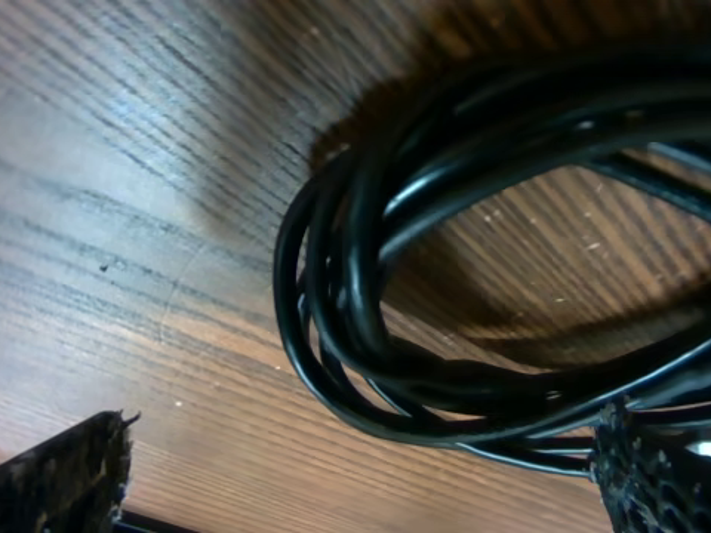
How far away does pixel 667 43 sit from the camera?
0.231 ft

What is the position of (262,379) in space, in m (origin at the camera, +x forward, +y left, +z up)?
(0.153, 0.029, -0.036)

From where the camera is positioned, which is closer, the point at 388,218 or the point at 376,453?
the point at 388,218

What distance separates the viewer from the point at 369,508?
22.5 centimetres

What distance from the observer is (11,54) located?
0.084 meters

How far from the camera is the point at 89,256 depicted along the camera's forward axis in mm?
119

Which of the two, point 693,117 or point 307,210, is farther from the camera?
point 307,210

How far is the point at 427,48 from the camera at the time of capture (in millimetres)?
78

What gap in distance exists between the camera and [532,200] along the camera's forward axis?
0.097 metres

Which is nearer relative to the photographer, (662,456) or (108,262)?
(662,456)

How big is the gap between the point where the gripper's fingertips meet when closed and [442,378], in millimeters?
28

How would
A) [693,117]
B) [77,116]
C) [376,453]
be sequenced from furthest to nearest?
[376,453] > [77,116] > [693,117]

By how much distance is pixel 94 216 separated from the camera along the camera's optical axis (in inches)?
4.31

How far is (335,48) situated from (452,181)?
0.029 metres

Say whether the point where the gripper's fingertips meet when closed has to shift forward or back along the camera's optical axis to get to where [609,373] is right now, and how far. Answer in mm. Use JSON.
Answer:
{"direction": "forward", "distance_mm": 21}

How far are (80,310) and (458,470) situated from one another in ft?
0.483

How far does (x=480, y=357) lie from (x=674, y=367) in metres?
0.047

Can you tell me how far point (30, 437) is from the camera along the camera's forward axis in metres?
0.195

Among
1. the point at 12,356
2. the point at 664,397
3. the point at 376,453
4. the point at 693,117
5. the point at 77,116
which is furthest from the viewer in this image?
the point at 376,453

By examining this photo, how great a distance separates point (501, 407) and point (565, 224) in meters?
0.050

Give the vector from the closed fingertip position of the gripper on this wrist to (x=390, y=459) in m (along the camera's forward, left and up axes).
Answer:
(0.093, -0.013, -0.042)

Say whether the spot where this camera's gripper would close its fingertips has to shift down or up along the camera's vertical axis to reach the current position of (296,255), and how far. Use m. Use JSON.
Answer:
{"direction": "up", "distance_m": 0.036}

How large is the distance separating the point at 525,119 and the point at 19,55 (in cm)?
8.6

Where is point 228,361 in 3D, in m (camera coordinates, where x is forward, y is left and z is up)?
(0.147, 0.038, -0.029)

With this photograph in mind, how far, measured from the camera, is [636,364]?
0.372 ft

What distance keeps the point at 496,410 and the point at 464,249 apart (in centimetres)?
4.5

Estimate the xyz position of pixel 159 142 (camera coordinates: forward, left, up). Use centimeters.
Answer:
(9.5, 3.8, 2.4)
